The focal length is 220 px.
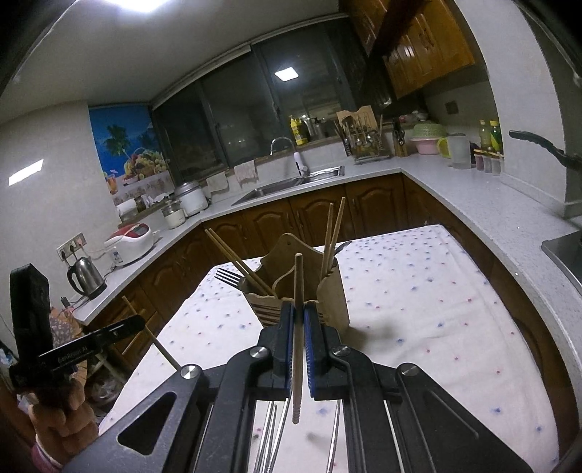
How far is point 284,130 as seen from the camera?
1787 mm

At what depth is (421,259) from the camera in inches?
17.95

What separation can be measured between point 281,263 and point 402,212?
113.5 cm

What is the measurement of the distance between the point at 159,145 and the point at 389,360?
105.64 inches

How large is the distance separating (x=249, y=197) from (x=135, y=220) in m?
0.997

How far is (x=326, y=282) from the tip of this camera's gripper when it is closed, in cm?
16.3

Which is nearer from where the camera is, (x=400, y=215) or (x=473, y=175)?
(x=473, y=175)

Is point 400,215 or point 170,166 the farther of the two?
point 170,166

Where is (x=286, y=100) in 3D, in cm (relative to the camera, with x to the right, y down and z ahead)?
(-8.4, -131.5, 166.2)

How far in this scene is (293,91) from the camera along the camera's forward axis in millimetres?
1613

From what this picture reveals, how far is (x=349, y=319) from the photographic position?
384 mm

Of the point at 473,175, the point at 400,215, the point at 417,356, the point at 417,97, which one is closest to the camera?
the point at 417,356

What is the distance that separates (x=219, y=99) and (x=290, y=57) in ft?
2.610

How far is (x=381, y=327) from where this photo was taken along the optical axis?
1.121 ft

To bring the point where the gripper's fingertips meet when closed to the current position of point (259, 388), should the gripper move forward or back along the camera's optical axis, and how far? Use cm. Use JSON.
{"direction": "back", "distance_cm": 6.7}

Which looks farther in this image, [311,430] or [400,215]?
[400,215]

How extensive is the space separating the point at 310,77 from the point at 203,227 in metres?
1.567

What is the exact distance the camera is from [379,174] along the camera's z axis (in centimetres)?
117.2

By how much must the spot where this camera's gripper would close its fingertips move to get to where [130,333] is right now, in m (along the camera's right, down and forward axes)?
(-0.168, 0.047, 0.038)

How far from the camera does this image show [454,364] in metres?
0.224

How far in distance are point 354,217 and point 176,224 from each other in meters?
1.340

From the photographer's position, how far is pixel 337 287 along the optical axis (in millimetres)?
314

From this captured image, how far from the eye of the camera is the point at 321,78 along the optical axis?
1.511m

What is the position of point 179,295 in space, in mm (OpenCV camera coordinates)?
(-736, 286, 1257)

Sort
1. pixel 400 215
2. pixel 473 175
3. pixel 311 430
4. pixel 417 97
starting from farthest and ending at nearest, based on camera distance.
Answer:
pixel 417 97, pixel 400 215, pixel 473 175, pixel 311 430

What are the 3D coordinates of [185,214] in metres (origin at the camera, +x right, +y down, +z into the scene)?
(-0.943, -0.302, 1.739)

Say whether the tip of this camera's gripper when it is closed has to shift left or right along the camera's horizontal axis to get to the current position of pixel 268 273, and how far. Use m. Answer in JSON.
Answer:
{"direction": "left", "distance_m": 0.049}
